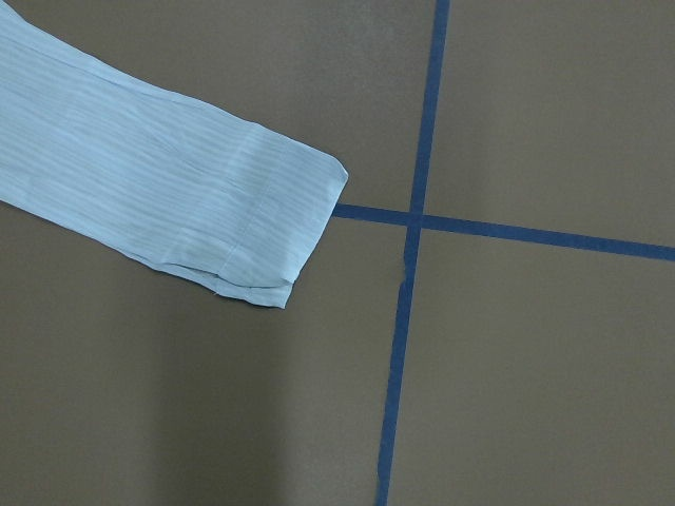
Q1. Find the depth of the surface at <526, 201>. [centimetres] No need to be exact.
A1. That's 36 centimetres.

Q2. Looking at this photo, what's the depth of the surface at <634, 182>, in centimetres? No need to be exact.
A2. Looks like 36 centimetres.

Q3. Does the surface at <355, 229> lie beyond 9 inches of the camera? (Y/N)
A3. Y

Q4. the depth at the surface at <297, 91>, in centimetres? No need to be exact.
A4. Close to 35 centimetres.

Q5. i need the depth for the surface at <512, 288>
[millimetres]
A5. 353 millimetres from the camera.

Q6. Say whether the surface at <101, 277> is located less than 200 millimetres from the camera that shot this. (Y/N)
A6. N

